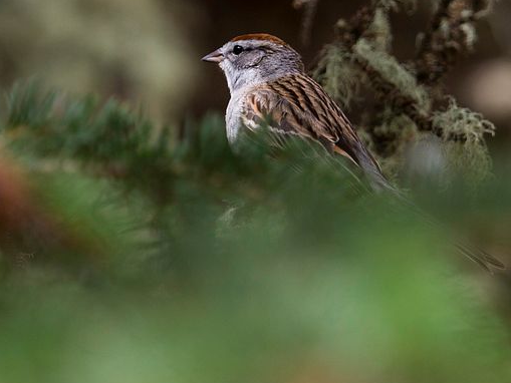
The longest side of the bird is approximately 12.5 centimeters.
